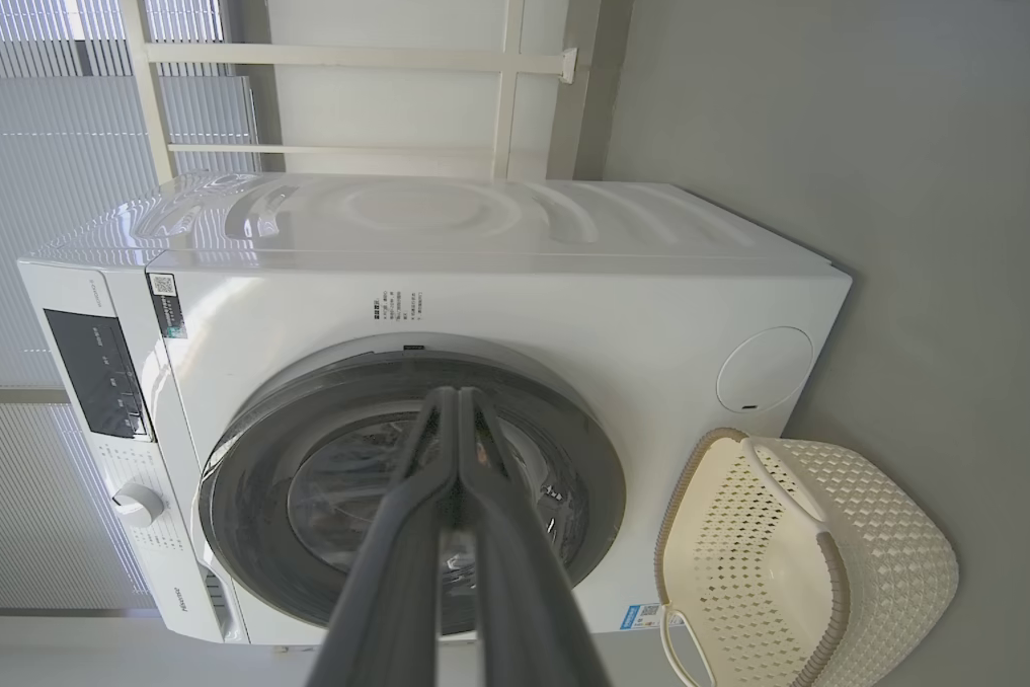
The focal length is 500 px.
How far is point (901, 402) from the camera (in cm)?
44.9
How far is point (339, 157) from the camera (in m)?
1.211
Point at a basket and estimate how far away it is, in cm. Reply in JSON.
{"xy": [898, 555], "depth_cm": 35.3}
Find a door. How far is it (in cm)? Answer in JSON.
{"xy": [574, 453], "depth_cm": 48.7}
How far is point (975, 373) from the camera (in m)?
0.384
